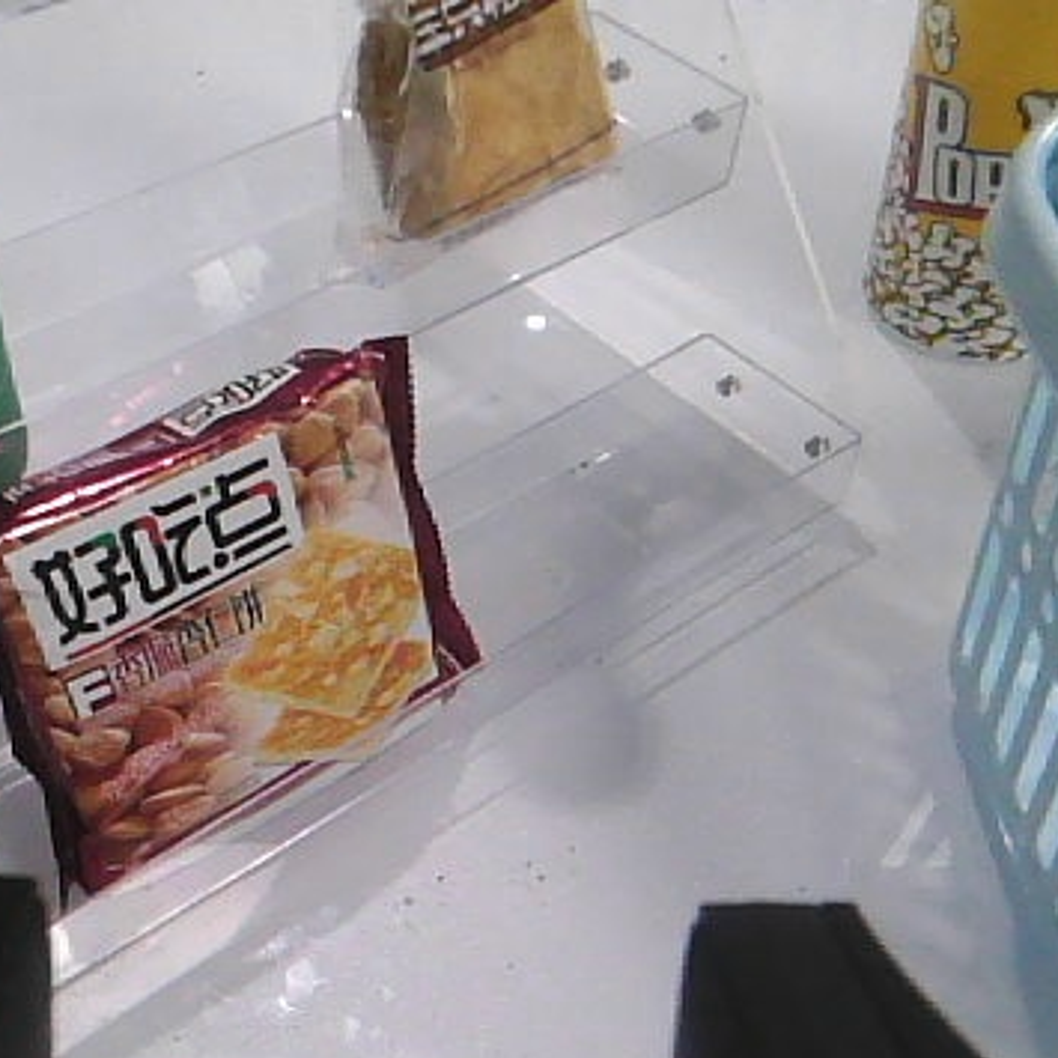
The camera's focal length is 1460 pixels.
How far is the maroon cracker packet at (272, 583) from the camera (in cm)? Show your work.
True span ≈ 13.6 cm
Edges: (4, 710), (427, 511)
Apparent span = sqrt((427 - 4)^2 + (710 - 511)^2) = 467 px
Depth = focal length * true span / apparent span = 1460 * 13.6 / 467 = 42.5 cm
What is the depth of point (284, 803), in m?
0.46
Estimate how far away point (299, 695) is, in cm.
42.4
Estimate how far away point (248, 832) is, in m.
0.45
